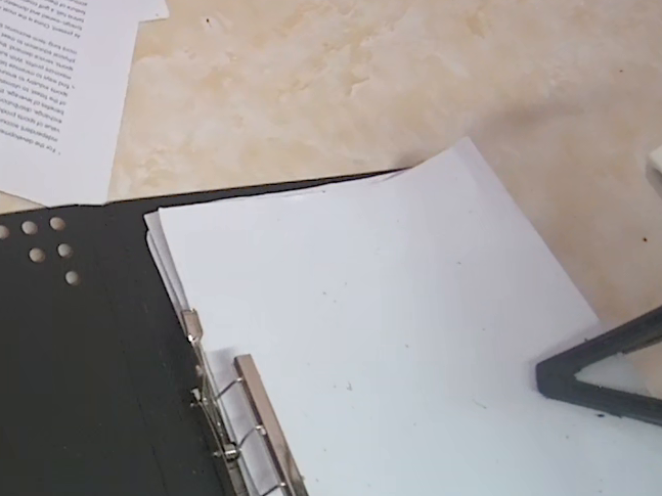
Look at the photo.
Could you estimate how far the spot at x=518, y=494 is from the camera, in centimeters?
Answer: 40.4 centimeters
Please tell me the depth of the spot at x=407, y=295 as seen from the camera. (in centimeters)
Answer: 43.4 centimeters
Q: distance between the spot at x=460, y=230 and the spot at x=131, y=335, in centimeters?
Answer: 23.2 centimeters
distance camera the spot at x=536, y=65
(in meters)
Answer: 0.620 meters
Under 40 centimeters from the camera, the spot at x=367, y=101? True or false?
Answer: False
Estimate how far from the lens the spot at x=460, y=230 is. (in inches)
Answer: 19.0 inches
